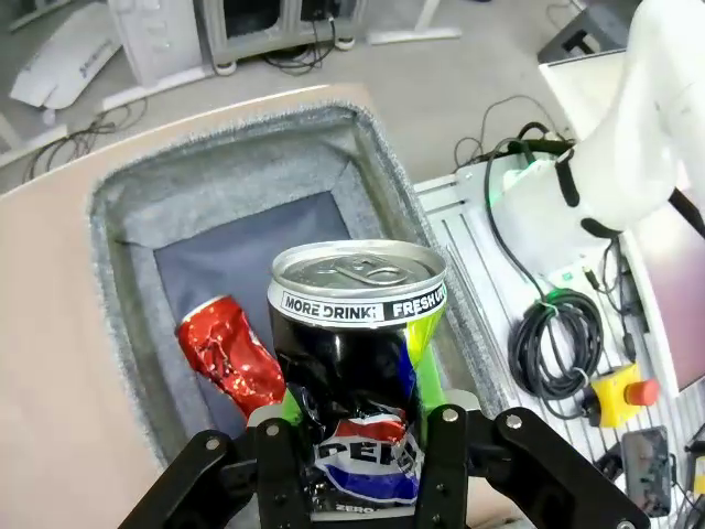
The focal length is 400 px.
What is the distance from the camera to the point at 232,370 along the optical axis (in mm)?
257

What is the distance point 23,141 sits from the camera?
42.03 inches

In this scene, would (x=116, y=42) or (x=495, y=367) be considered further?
(x=116, y=42)

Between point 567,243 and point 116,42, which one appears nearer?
point 567,243

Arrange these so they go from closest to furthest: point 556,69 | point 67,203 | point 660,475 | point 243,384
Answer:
point 243,384 < point 67,203 < point 660,475 < point 556,69

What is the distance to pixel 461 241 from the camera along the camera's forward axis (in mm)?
516

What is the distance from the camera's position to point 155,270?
0.299 meters

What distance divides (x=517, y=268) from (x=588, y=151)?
0.206 meters

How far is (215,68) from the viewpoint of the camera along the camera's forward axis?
4.047 feet

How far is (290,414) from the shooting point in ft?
0.368

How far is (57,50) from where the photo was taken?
3.689 feet

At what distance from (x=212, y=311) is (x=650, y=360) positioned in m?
0.669

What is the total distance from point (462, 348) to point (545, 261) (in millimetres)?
275

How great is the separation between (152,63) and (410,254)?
1428 millimetres

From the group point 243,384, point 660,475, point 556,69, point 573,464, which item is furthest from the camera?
point 556,69

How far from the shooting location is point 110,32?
3.879 ft

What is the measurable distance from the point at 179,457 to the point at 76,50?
1.753 meters

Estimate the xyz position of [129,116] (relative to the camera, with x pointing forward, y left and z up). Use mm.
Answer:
(1160, 775, 535)

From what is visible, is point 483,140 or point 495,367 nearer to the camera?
point 495,367

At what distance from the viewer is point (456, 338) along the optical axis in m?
0.281

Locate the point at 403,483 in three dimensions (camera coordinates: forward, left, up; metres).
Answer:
(0.107, -0.015, -0.063)

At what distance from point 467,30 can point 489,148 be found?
0.691 meters

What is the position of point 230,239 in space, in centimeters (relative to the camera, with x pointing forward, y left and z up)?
(32.1, 10.2, 2.6)
